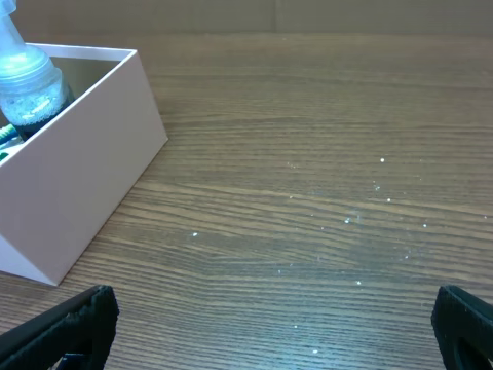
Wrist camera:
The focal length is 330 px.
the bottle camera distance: 24.6 centimeters.
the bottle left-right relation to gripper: Left.
